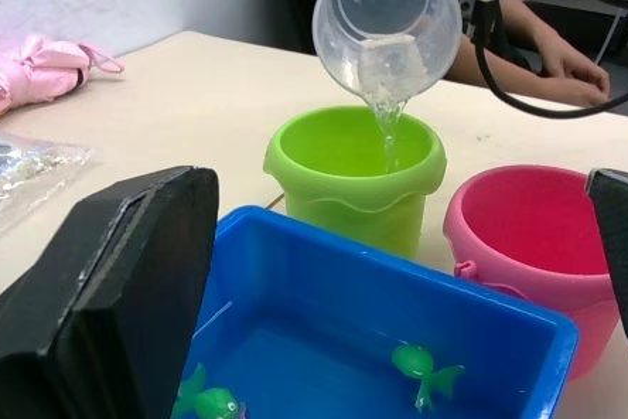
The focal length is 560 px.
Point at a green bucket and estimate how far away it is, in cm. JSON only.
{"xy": [326, 157], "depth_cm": 39.5}
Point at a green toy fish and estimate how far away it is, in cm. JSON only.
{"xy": [212, 405], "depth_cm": 26.5}
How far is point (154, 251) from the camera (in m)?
0.07
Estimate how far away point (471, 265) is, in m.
0.28
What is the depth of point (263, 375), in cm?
30.5
